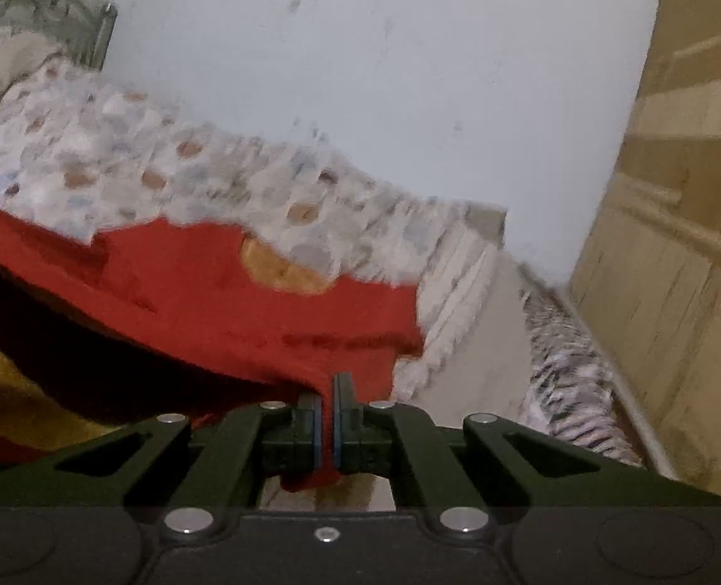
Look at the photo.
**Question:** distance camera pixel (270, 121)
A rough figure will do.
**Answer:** 173 cm.

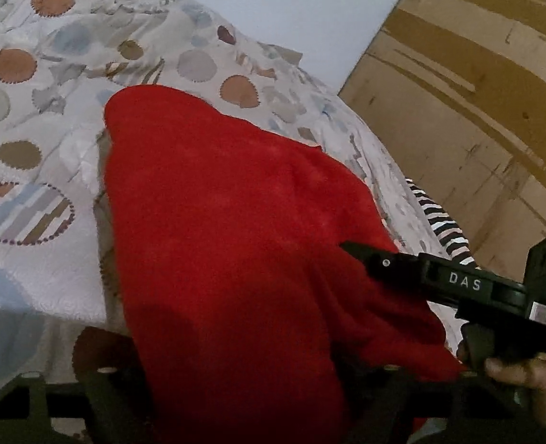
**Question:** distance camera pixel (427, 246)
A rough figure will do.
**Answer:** 49 cm.

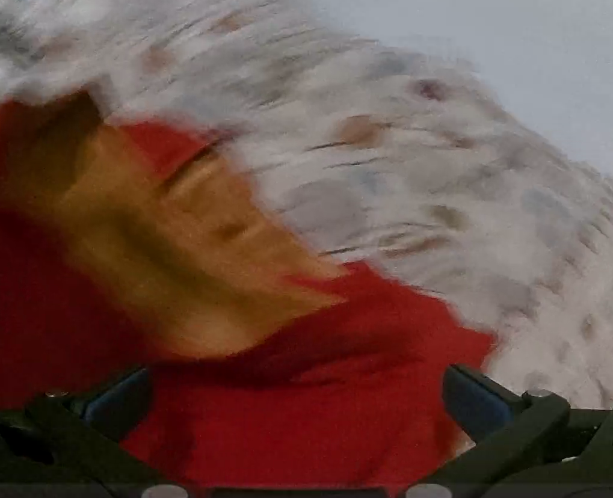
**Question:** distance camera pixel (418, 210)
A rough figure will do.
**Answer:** 41 cm.

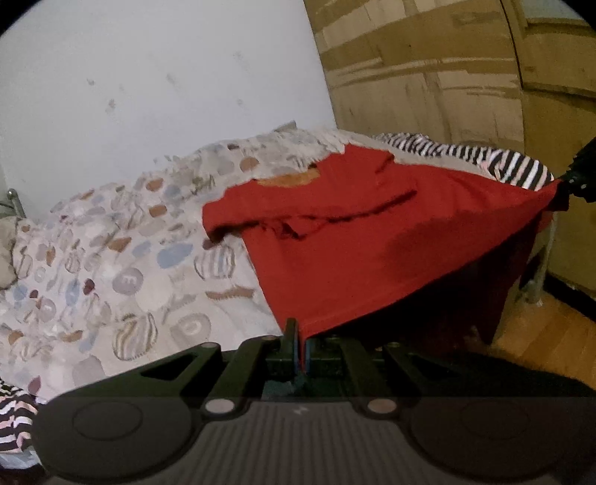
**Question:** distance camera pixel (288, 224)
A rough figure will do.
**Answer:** 37 cm.

